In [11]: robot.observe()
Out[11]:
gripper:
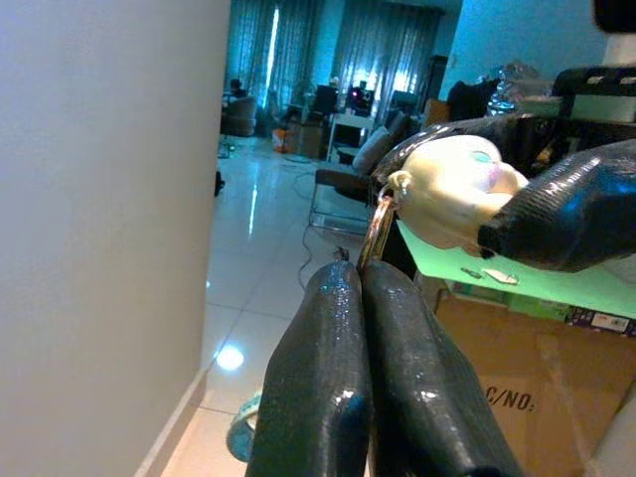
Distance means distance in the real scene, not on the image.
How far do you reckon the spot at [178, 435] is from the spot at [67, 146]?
about 77.3 centimeters
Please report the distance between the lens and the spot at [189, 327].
about 93.6 centimeters
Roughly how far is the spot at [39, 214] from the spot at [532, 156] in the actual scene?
about 44.7 centimeters
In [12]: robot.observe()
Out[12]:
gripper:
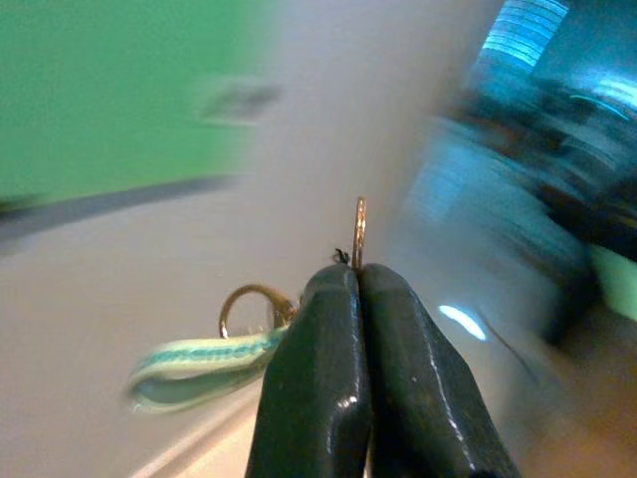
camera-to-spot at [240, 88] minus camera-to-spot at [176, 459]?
about -38.7 centimeters
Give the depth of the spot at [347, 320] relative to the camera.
about 6.8 centimeters
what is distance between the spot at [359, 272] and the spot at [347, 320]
about 2.3 centimeters
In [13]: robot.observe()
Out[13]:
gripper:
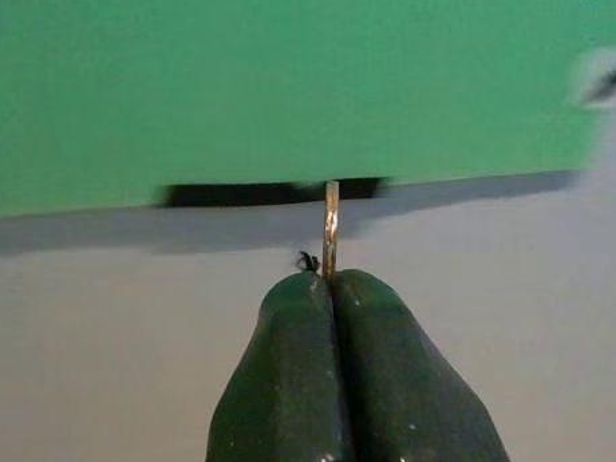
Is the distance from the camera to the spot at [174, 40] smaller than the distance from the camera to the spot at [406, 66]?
yes
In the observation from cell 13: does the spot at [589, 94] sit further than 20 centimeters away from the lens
yes
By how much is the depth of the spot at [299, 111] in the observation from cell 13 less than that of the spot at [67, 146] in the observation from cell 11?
7.3 centimeters
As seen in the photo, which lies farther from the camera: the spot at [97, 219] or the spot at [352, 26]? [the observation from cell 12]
the spot at [352, 26]
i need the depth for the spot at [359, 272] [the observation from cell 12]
about 9.0 centimeters
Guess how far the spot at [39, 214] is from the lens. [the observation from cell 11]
about 40.9 centimeters
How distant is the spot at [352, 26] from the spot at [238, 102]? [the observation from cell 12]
about 17.1 centimeters
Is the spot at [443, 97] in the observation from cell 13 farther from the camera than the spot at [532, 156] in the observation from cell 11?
yes
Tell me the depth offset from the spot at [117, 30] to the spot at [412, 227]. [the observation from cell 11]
about -36.8 centimeters
